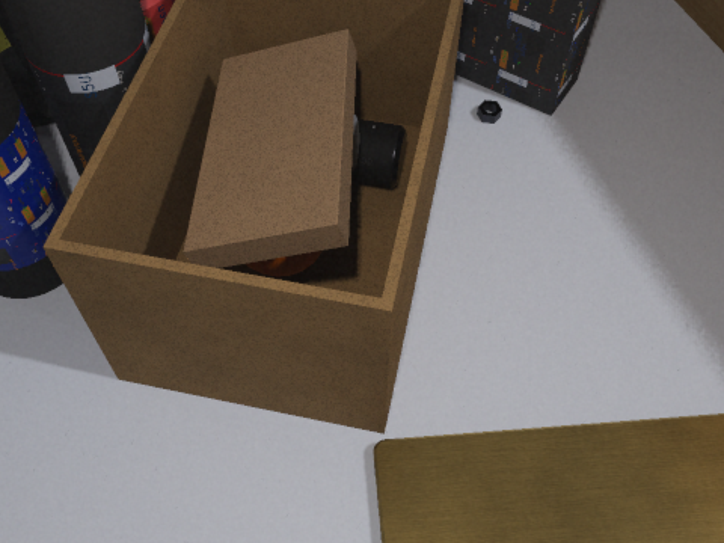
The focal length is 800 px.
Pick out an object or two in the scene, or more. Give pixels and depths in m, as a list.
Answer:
- box [276, 154]: 0.533 m

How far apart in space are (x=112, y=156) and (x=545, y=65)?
1.276 ft

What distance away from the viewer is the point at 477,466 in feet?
1.780

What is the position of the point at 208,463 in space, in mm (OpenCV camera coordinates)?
(-106, 133, 556)

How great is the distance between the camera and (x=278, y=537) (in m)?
0.529

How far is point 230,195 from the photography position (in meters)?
0.522

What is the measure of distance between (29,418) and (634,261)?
0.477 metres

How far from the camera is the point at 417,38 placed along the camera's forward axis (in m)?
0.642

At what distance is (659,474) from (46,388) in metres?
0.435

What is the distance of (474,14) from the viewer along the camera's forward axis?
2.296 feet

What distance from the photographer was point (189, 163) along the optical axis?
63.6 centimetres

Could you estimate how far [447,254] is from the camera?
0.652m

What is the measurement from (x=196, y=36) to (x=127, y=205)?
0.505ft

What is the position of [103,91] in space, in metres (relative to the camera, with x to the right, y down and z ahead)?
(-0.184, -0.128, 0.564)

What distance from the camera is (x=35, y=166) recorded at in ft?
1.813
